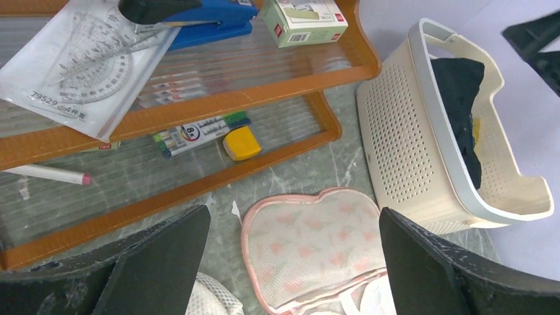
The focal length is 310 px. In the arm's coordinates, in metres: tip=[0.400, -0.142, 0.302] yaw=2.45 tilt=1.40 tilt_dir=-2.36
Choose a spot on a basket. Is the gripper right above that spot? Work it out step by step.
Basket: pixel (422, 185)
Spot straight below the gripper: (179, 287)
Offset right in the image ≈ 0.317 m
Offset up in the image ≈ 0.165 m
Image right, in the arm's axes = (cos(yaw), sin(yaw)) = (cos(2.45), sin(2.45)) = (-0.770, 0.638)
Image up, in the arm's axes = (-sin(yaw), cos(yaw)) = (-0.638, -0.770)
Move = offset right · image right + offset up · image up = 0.317 · (-0.770, 0.638) + 0.165 · (-0.638, -0.770) = (-0.349, 0.075) m
New position = tip + move = (0.400, -0.142) + (-0.349, 0.075) = (0.051, -0.067) m
Length of the move = √((-0.349)² + 0.075²) = 0.357 m
Lined up (within 0.02 m)? 0.357 ≥ 0.02, so no
